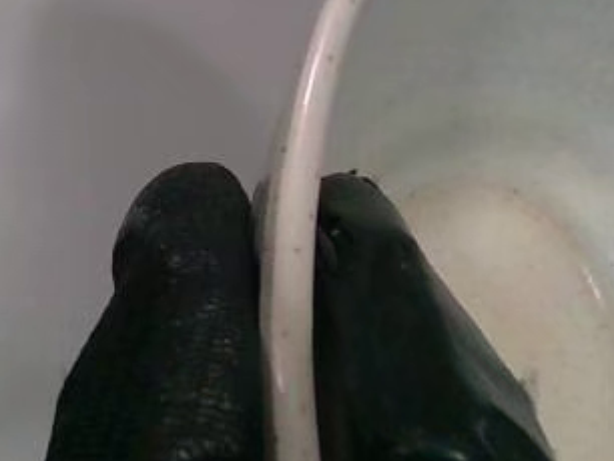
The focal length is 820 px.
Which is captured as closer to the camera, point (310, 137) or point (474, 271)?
point (310, 137)

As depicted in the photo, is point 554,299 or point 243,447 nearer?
point 243,447

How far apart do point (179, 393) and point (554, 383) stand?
0.377 ft

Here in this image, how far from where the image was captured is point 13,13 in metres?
0.150

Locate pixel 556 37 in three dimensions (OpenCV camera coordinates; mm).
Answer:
(45, -35, 152)

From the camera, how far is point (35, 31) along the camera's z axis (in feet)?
0.496

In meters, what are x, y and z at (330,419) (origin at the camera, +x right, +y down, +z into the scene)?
(0.002, 0.015, 0.067)

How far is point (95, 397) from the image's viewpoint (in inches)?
2.46

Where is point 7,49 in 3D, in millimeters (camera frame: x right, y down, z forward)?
(-57, -34, 147)

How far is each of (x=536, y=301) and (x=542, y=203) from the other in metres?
0.019

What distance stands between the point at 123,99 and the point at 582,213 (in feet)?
0.304

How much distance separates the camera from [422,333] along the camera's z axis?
0.222ft

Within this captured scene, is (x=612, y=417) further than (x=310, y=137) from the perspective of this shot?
Yes

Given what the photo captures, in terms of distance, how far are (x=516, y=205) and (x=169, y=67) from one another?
73 mm

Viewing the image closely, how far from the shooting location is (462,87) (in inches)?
5.83

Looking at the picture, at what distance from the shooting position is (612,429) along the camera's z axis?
0.166 meters

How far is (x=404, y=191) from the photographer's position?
14.8cm

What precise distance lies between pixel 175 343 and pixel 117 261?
14 mm

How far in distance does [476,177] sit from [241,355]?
102mm

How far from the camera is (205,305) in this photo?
0.067 meters

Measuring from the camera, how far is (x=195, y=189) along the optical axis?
7.9 centimetres
